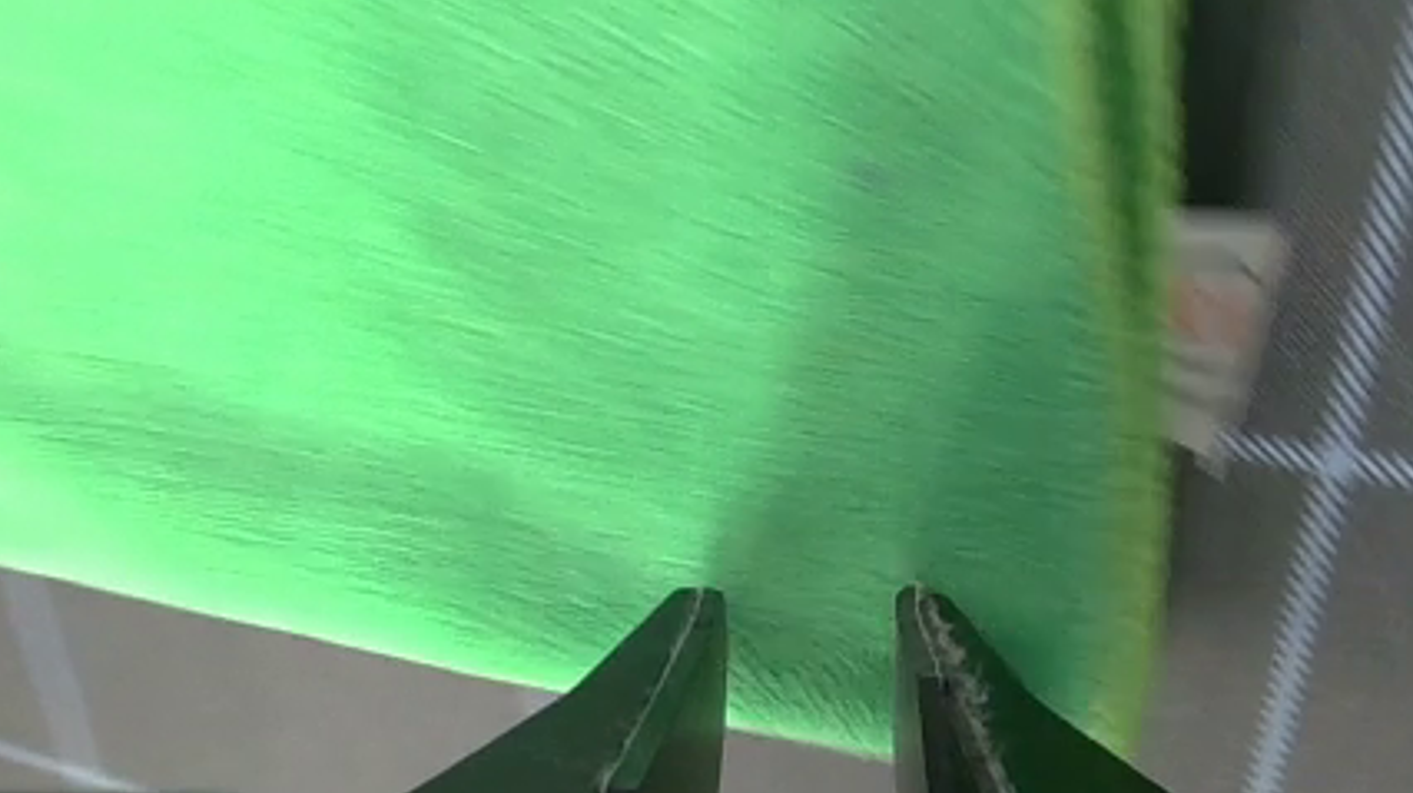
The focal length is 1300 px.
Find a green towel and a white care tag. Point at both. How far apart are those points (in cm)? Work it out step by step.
Green towel: pixel (419, 167), depth ≈ 14.6 cm
White care tag: pixel (1225, 250), depth ≈ 13.5 cm
Gap in the image plane ≈ 8.8 cm
Depth gap = 14.6 − 13.5 = 1.1 cm
Distance = √(gap in the image plane² + depth gap²) = √(8.8² + 1.1²) = 8.9 cm
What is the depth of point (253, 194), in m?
0.16
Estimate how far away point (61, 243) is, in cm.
17.1
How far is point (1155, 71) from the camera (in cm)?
11.9
